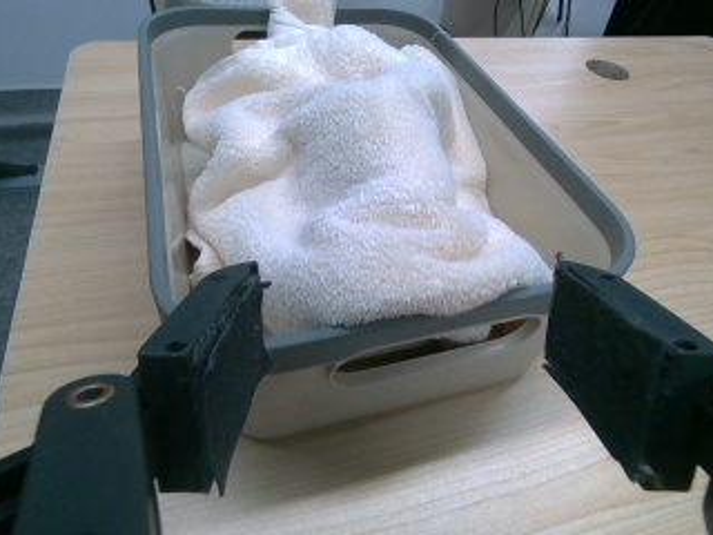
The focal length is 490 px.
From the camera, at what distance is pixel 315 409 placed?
203mm

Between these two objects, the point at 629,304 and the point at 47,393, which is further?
the point at 47,393

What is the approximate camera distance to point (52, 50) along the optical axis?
4.087 feet

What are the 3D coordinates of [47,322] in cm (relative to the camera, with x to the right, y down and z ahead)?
(-15.8, 2.8, 24.6)

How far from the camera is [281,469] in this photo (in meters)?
0.212

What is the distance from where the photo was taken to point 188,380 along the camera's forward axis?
2.68 inches

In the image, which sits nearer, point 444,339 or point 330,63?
point 444,339

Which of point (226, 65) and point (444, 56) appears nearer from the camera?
point (226, 65)

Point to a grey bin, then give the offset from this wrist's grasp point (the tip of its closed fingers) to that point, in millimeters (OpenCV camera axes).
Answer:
(578, 195), offset (96, -42, 115)

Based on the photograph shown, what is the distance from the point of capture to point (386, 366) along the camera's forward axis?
0.623ft

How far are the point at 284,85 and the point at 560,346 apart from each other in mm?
217

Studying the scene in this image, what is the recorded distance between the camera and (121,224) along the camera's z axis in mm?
297

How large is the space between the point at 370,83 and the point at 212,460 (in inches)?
6.88

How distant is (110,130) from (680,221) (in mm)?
437

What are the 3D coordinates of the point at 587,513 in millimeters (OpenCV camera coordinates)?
(102, 109, 212)

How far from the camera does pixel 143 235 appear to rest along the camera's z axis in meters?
0.294

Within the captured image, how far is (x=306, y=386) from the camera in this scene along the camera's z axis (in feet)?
0.600

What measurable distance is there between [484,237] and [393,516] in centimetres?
12.4
